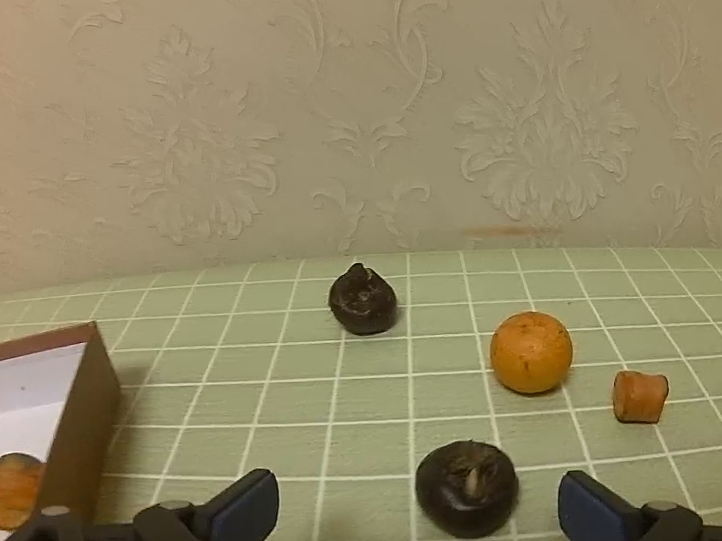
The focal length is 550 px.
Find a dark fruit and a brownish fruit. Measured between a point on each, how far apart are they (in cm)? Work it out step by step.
Dark fruit: at (468, 484), depth ≈ 18.9 cm
Brownish fruit: at (16, 474), depth ≈ 18.0 cm
Offset across the image ≈ 18.9 cm
Depth offset = 18.9 - 18.0 = 0.9 cm
Distance = √(offset across the image² + depth offset²) = √(18.9² + 0.9²) = 18.9 cm
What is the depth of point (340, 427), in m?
0.25
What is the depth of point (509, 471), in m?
0.20
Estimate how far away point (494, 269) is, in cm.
37.0
